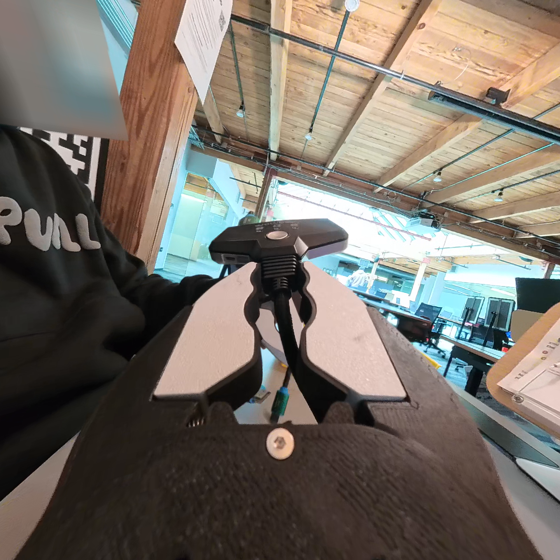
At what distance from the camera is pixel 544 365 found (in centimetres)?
35.8

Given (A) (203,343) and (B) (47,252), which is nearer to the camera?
(A) (203,343)

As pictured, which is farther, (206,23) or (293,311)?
(206,23)

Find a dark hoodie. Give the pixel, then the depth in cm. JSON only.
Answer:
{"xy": [60, 272], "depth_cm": 27.8}

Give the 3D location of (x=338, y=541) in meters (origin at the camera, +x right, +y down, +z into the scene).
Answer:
(0.010, 0.043, 0.038)

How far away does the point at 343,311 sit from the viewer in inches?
3.61

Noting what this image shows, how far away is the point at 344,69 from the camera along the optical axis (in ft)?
9.53

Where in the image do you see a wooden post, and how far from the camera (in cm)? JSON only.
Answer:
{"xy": [151, 151], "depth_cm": 78.5}

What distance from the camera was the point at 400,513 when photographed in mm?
41

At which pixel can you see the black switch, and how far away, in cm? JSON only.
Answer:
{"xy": [278, 239], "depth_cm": 15.6}

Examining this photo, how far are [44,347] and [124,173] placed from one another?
2.518 ft

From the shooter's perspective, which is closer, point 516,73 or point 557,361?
point 557,361

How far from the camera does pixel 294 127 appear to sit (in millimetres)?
4353

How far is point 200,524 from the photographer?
0.131ft

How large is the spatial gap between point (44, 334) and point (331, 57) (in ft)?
12.25

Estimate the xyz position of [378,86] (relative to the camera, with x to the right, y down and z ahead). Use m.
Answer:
(1.133, -2.218, 2.696)

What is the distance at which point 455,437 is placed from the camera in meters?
0.06

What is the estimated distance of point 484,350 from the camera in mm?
1951

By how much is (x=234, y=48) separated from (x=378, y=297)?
4.51 metres

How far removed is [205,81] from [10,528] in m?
1.25
